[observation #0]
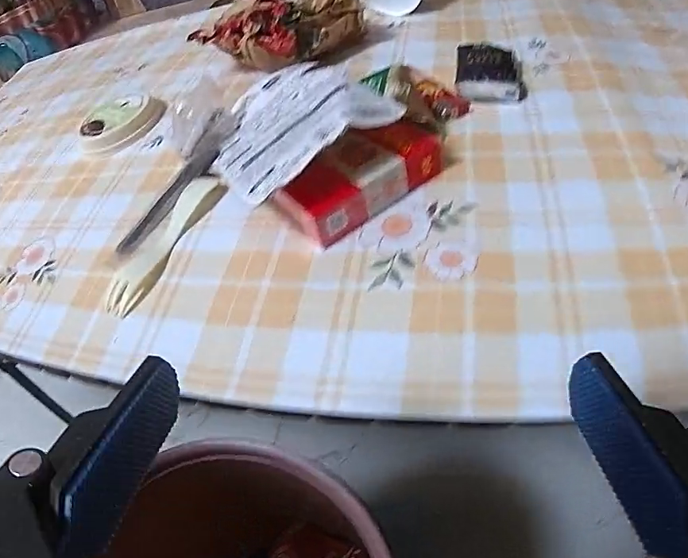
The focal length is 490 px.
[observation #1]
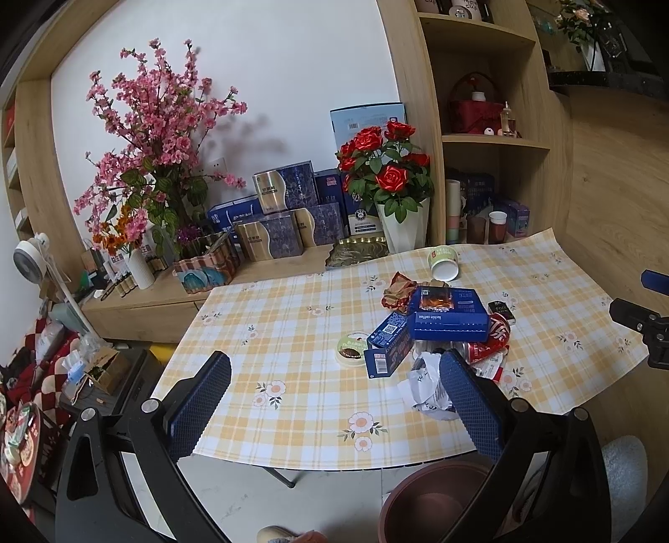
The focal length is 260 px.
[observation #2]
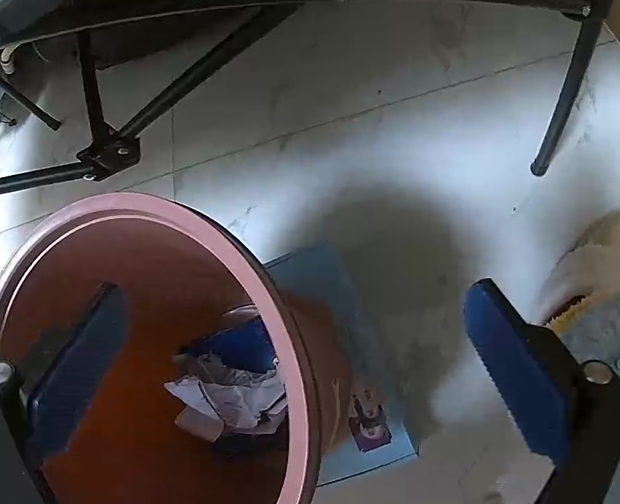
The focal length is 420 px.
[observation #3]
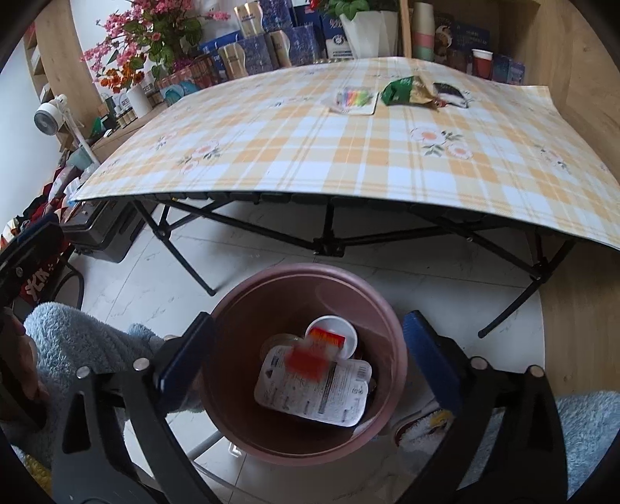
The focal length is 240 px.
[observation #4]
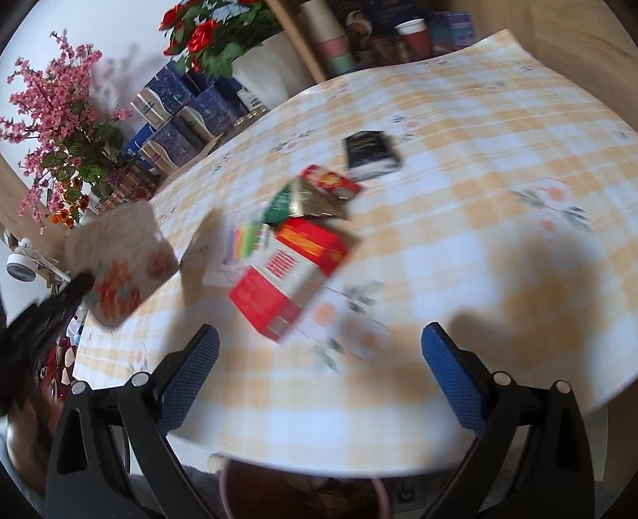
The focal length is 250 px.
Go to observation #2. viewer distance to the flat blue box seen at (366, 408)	432 mm
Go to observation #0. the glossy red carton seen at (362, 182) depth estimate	259 mm
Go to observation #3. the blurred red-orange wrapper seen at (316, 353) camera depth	335 mm
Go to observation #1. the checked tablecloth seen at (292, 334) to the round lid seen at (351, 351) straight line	156 mm
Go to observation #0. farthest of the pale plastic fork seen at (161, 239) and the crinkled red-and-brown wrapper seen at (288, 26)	The crinkled red-and-brown wrapper
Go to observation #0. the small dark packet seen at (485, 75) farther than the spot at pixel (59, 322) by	50 mm
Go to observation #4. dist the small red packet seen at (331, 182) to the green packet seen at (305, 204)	54 mm
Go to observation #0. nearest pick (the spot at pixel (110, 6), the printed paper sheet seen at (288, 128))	The printed paper sheet seen at (288, 128)
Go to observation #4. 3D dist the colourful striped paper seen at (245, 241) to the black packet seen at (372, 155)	159 mm
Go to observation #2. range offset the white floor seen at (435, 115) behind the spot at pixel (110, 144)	275 mm
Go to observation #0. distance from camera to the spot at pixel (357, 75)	389 mm
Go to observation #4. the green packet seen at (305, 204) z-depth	202 mm
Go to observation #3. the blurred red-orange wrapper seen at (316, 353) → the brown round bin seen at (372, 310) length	114 mm
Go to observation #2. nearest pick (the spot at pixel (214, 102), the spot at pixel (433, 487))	The spot at pixel (433, 487)
